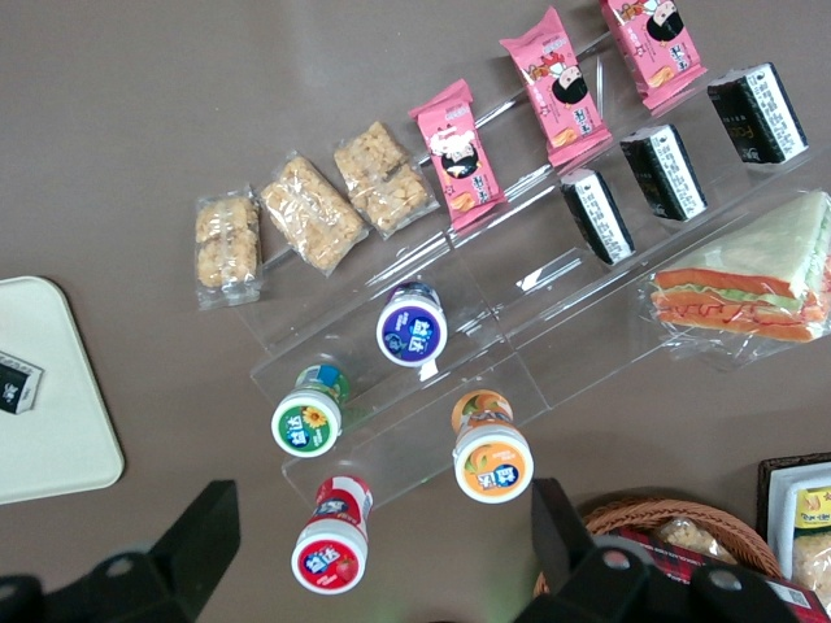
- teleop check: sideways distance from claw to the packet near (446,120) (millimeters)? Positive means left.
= -30
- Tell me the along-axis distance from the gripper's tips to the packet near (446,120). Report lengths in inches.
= 12.6
